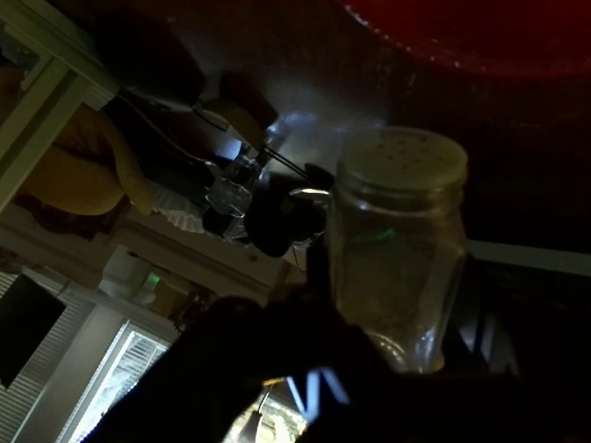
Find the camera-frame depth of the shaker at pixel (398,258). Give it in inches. Maybe 5.6 in.
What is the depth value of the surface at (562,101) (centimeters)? The surface at (562,101) sits about 24.7 cm away.
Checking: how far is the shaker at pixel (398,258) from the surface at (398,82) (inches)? They're about 7.5 in apart.
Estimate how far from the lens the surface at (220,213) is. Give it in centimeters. Estimated at 78.8 cm.
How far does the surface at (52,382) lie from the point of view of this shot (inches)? That's 90.4 in.
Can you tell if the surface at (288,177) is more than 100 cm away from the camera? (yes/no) No
